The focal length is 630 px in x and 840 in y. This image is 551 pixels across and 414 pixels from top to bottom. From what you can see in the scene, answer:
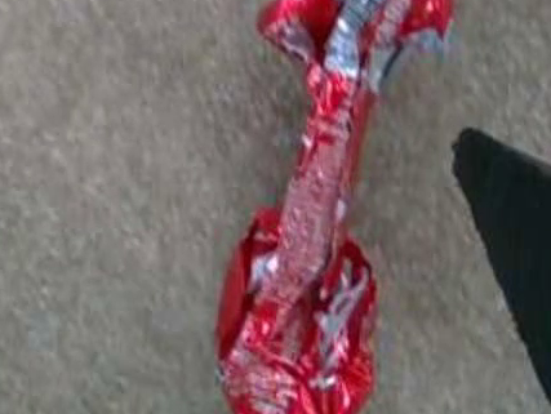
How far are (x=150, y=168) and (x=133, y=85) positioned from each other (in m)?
0.026

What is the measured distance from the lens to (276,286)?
0.195 metres

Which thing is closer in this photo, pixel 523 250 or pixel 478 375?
pixel 523 250

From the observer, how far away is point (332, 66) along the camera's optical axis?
0.185m

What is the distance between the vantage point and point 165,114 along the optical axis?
0.242m

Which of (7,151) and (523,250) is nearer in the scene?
(523,250)

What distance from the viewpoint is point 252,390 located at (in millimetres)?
202

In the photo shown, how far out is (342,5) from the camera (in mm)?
181

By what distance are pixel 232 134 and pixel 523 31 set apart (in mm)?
105

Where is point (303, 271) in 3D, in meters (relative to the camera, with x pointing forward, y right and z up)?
(0.194, 0.007, -0.014)

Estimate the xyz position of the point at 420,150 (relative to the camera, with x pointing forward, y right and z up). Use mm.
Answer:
(240, 51, 16)

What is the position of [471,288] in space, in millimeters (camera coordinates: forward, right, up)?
(240, 67, -21)

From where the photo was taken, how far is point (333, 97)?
0.186m

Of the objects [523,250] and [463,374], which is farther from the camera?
[463,374]

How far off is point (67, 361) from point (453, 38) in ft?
0.569

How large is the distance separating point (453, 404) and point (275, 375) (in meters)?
0.076

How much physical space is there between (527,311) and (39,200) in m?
0.189

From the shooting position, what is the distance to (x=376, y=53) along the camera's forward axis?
18.3 centimetres

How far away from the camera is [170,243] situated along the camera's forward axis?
24.3 centimetres

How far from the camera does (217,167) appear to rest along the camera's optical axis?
24.2 cm

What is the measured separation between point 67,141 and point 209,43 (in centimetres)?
6.4
